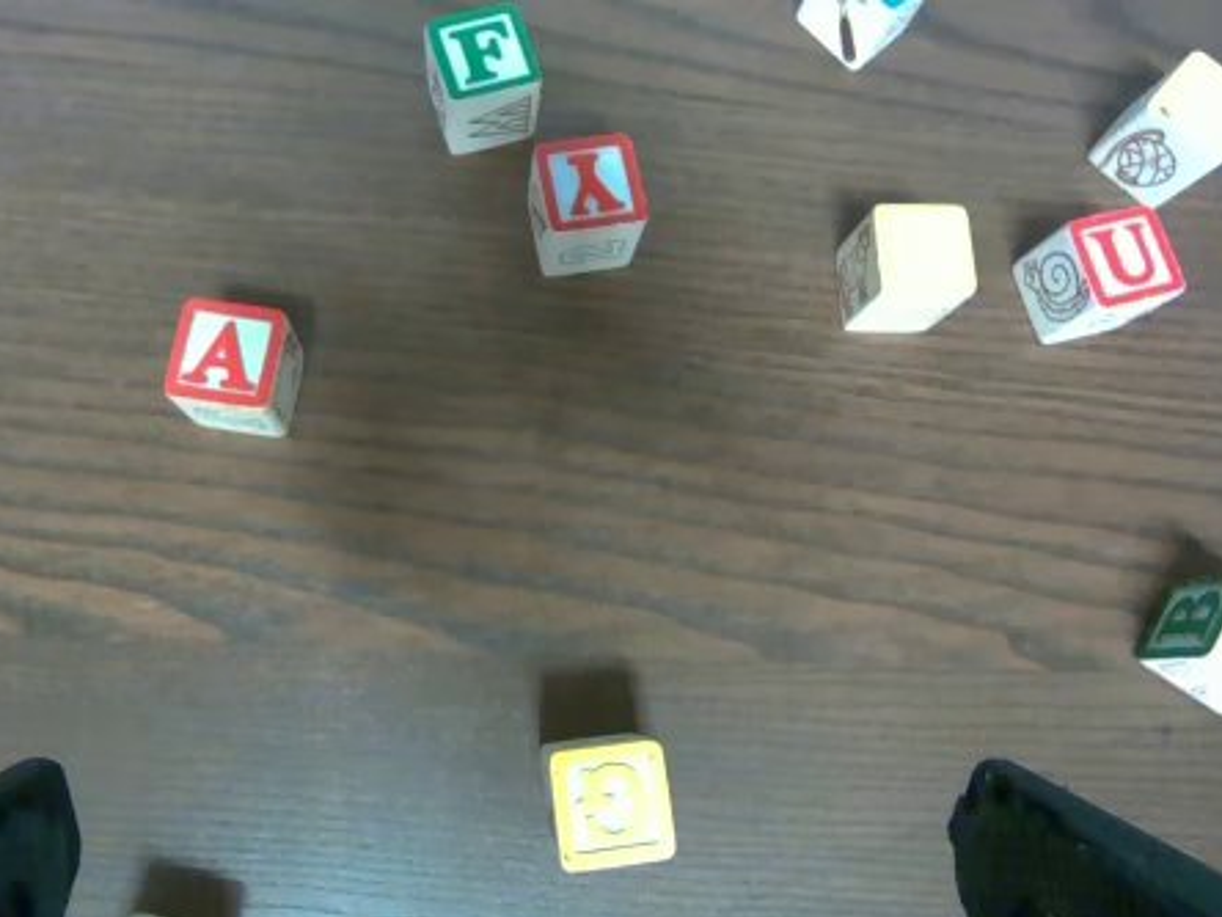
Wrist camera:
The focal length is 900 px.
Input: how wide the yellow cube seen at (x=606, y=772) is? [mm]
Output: 30
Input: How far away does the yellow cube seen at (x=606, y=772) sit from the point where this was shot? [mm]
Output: 233
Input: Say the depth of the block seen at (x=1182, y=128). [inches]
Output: 11.1
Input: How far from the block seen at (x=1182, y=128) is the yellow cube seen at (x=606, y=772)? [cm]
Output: 27.2
